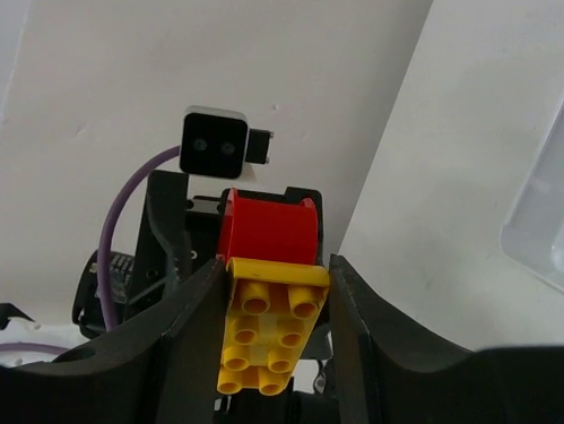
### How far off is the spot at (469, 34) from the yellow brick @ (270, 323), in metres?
0.482

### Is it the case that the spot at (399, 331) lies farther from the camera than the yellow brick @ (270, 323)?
no

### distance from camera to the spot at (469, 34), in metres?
0.505

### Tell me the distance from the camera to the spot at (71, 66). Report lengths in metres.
0.661

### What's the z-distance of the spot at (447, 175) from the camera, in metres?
0.463

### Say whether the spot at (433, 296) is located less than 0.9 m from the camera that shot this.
yes

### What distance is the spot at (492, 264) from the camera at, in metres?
0.354

